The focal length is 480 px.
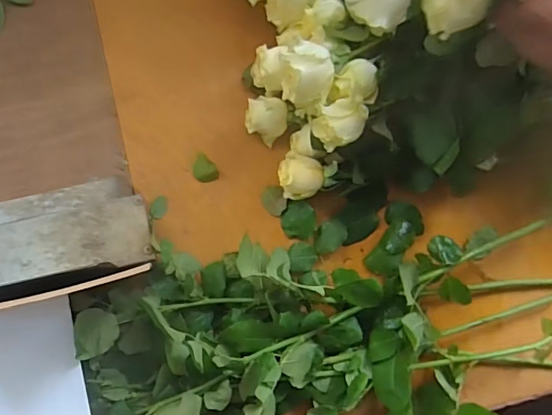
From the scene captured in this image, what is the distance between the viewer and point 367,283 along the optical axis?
0.463 meters

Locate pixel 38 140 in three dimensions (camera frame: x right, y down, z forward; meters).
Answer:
(-0.275, -0.078, 0.526)

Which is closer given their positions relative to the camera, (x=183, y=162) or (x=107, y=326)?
(x=107, y=326)

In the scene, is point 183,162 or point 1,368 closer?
point 1,368

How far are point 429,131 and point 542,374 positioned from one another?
1.075 ft

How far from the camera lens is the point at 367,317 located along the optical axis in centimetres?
55.6

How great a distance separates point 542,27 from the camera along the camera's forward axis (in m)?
0.430

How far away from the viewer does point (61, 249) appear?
493 mm

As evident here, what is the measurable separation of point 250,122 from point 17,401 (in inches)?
15.11

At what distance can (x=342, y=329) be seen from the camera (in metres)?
0.526

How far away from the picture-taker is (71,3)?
21.57 inches

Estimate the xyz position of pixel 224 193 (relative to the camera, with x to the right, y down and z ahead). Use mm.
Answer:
(-63, -15, 568)

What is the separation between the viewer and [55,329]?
0.438 m

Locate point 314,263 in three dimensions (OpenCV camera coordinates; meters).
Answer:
(0.040, 0.066, 0.571)

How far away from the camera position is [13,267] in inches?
18.64

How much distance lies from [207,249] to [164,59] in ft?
0.749

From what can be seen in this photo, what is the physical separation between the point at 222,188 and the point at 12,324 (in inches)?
10.74

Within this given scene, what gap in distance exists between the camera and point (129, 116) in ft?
1.800

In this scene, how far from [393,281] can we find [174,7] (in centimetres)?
39.5

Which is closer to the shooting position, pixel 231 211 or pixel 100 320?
pixel 100 320

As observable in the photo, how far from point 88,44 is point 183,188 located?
0.652ft
